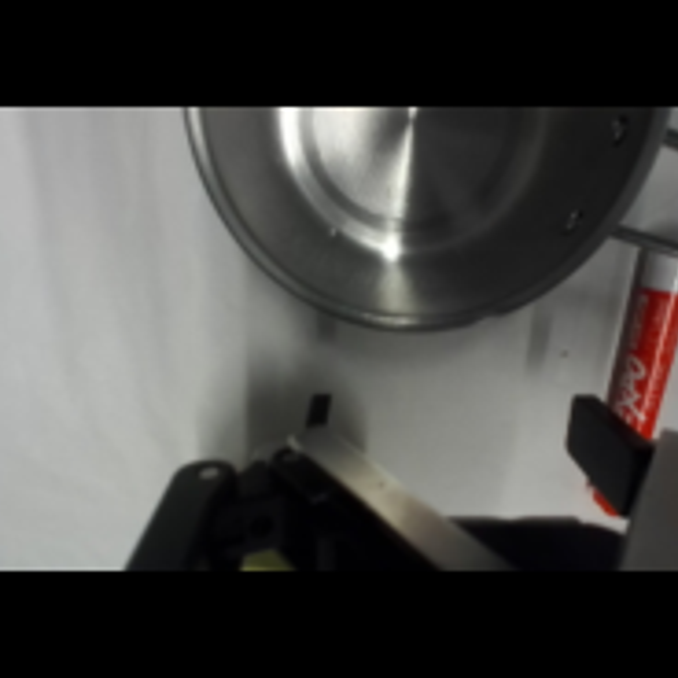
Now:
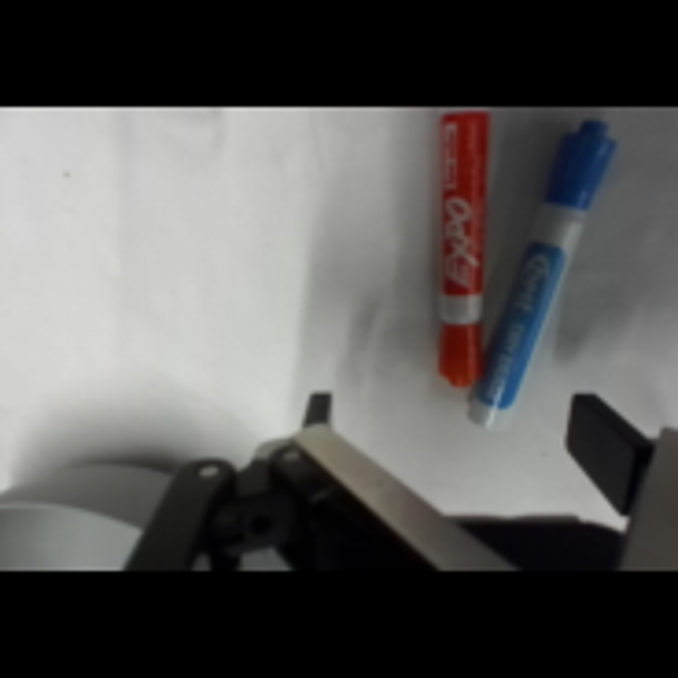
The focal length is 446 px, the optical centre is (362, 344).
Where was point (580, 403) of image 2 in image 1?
on the gripper
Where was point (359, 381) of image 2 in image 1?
out of view
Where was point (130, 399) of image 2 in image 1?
hidden
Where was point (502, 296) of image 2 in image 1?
out of view
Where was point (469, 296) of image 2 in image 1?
out of view
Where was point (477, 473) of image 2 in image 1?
out of view
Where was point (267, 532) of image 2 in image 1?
on the gripper
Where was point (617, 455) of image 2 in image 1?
on the gripper
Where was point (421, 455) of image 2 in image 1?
out of view
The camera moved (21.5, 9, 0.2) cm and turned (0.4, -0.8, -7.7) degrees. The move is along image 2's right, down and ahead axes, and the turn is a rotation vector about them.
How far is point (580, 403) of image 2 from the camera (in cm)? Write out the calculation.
In image 1: it moves with the camera, so can't triangulate
Estimated depth ≈ 13.5 cm
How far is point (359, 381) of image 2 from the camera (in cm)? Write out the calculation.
In image 1: out of view, so can't triangulate
Estimated depth ≈ 20.7 cm
